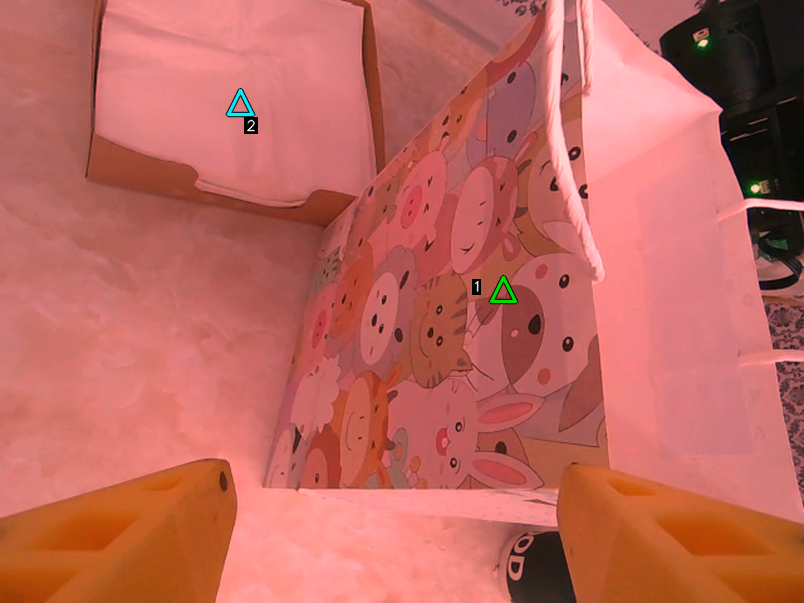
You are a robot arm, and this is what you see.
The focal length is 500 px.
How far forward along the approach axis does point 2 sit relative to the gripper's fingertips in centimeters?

31.8 cm

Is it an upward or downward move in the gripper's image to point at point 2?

up

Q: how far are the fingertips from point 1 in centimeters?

10.6 cm

